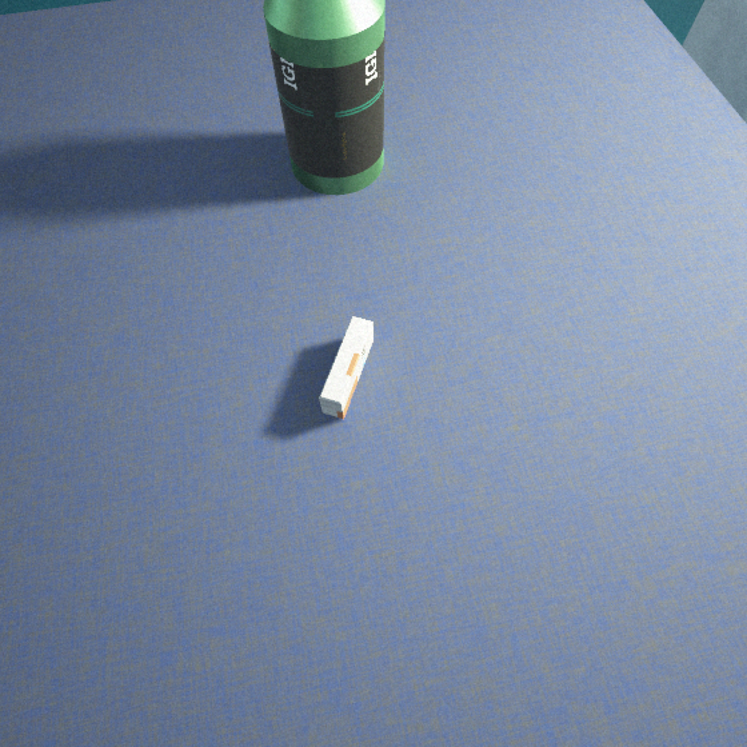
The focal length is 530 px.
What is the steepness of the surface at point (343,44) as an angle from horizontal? ~90 degrees
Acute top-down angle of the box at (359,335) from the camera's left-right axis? ~72 degrees
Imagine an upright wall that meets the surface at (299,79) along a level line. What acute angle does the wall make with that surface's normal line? ~90 degrees
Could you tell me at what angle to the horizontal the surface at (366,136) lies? ~90 degrees
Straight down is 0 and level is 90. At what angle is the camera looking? ~28 degrees
